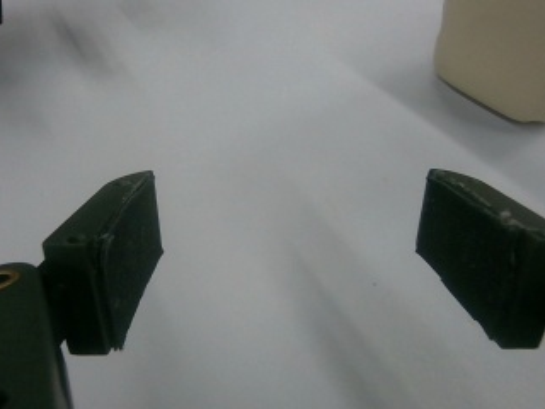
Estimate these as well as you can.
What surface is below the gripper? It is a plain, pale whitish-grey surface.
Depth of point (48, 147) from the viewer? ~256 mm.
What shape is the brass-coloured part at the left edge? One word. Round
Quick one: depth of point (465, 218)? ~86 mm.
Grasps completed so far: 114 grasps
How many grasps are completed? 114 grasps have been completed so far.
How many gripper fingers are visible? Two gripper fingers are visible.
